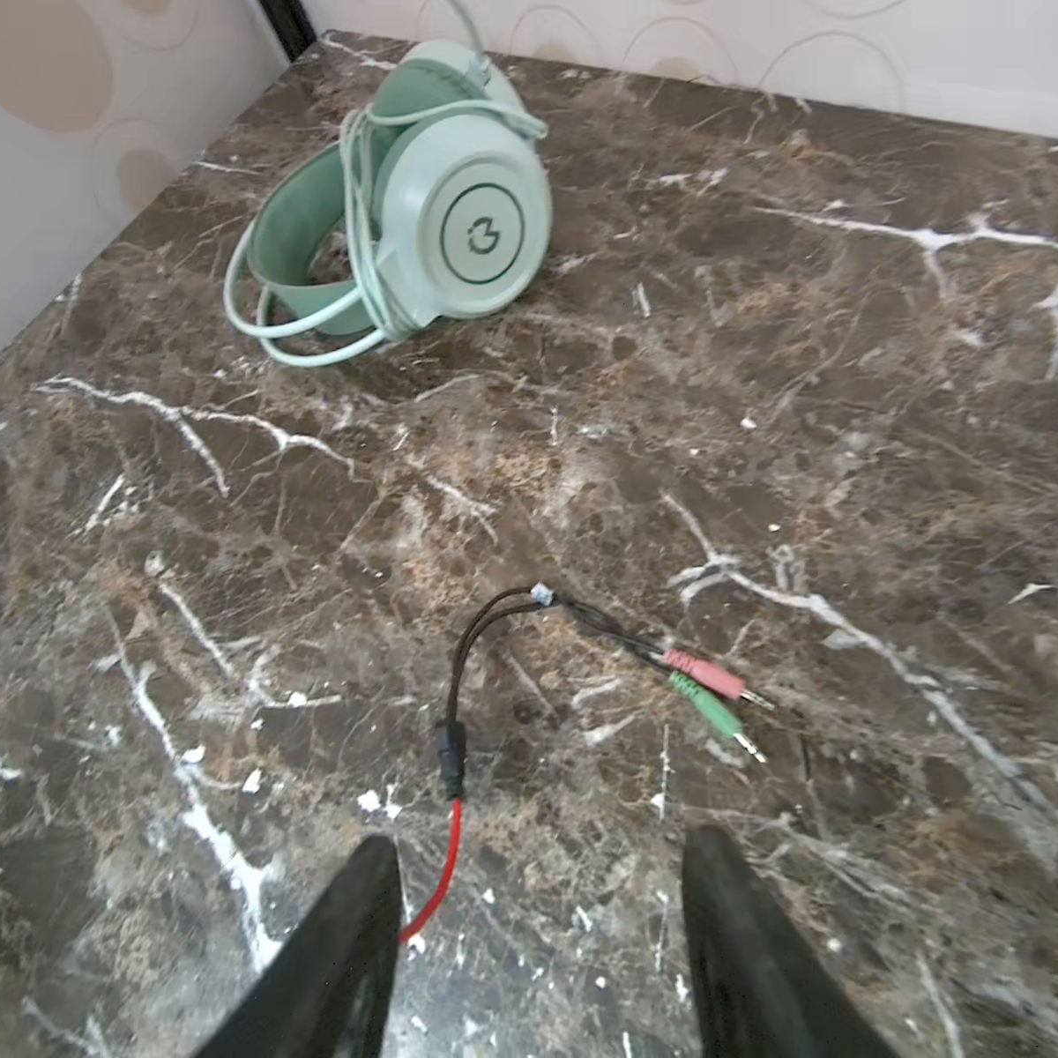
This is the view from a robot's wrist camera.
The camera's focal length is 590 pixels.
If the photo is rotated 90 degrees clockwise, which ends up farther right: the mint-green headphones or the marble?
the mint-green headphones
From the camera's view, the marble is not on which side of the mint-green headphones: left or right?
left
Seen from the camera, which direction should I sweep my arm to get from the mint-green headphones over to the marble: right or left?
right
